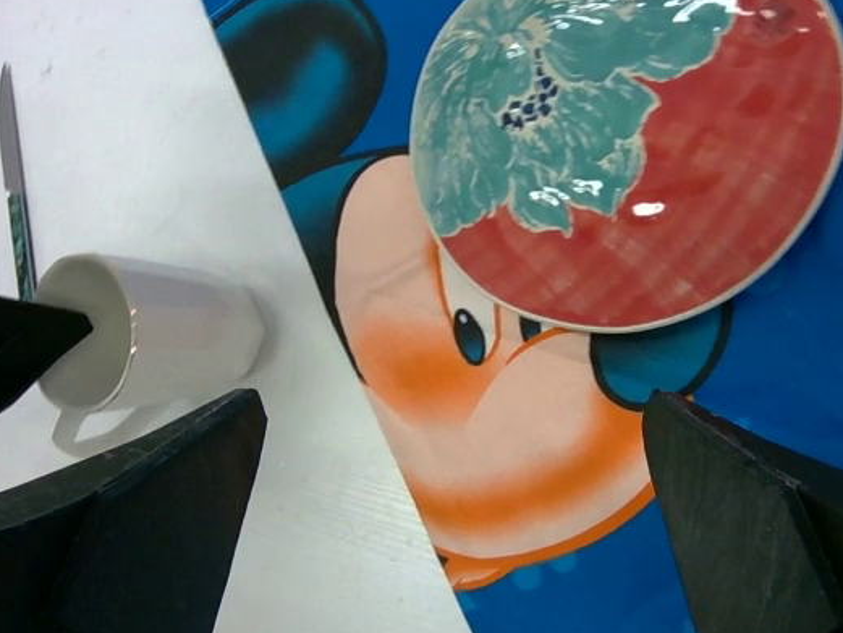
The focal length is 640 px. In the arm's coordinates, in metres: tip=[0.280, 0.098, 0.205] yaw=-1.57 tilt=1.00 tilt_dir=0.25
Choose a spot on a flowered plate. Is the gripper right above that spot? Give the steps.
Flowered plate: at (633, 107)
Where the gripper would land: (593, 385)
Gap right in the picture ≈ 0.026 m
Gap up in the picture ≈ 0.144 m
Picture right, in the arm's axes = (cos(yaw), sin(yaw)) = (cos(-1.57), sin(-1.57)) = (0.001, -1.000)
Picture up, in the arm's axes = (-sin(yaw), cos(yaw)) = (1.000, 0.001)
Move = gap right × picture right + gap up × picture up = 0.026 × (0.001, -1.000) + 0.144 × (1.000, 0.001) = (0.144, -0.026) m
Goal = tip + move = (0.280, 0.098) + (0.144, -0.026) = (0.424, 0.072) m
Distance to move = √(0.144² + (-0.026)²) = 0.146 m
Lined up (within 0.02 m)? 0.146 ≥ 0.02, so no
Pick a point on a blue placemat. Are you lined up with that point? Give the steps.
Blue placemat: at (837, 358)
Where the gripper would land: (593, 385)
Gap right in the picture ≈ 0.113 m
Gap up in the picture ≈ 0.013 m
Picture right, in the arm's axes = (cos(yaw), sin(yaw)) = (cos(-1.57), sin(-1.57)) = (0.001, -1.000)
Picture up, in the arm's axes = (-sin(yaw), cos(yaw)) = (1.000, 0.001)
Move = gap right × picture right + gap up × picture up = 0.113 × (0.001, -1.000) + 0.013 × (1.000, 0.001) = (0.013, -0.113) m
Goal = tip + move = (0.280, 0.098) + (0.013, -0.113) = (0.293, -0.015) m
Distance to move = √(0.013² + (-0.113)²) = 0.114 m
Lined up (within 0.02 m)? 0.114 ≥ 0.02, so no
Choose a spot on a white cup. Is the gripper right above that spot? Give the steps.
White cup: at (175, 334)
Where the gripper would land: (593, 385)
Gap right in the picture ≈ -0.204 m
Gap up in the picture ≈ 0.027 m
Picture right, in the arm's axes = (cos(yaw), sin(yaw)) = (cos(-1.57), sin(-1.57)) = (0.001, -1.000)
Picture up, in the arm's axes = (-sin(yaw), cos(yaw)) = (1.000, 0.001)
Move = gap right × picture right + gap up × picture up = -0.204 × (0.001, -1.000) + 0.027 × (1.000, 0.001) = (0.027, 0.204) m
Goal = tip + move = (0.280, 0.098) + (0.027, 0.204) = (0.307, 0.302) m
Distance to move = √(0.027² + 0.204²) = 0.206 m
Lined up (within 0.02 m)? 0.206 ≥ 0.02, so no
